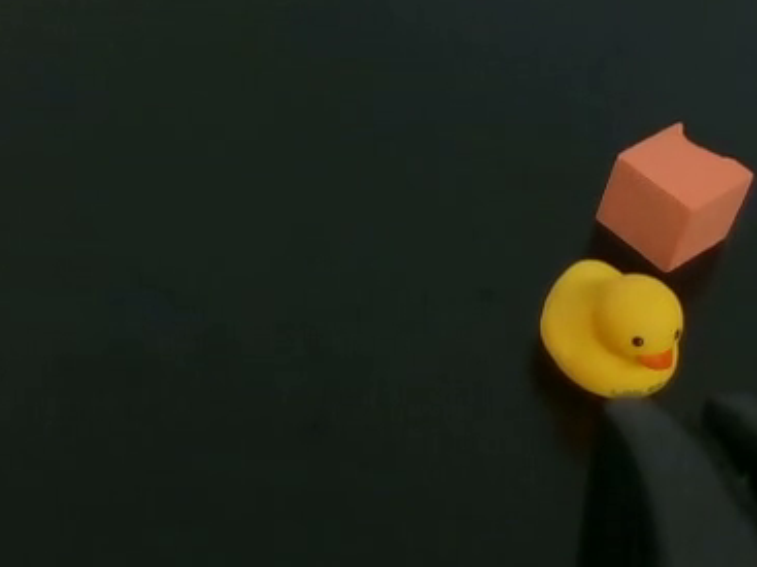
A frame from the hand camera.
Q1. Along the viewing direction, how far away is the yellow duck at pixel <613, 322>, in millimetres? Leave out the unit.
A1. 456

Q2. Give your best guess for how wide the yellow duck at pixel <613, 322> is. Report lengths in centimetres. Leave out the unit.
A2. 5.1

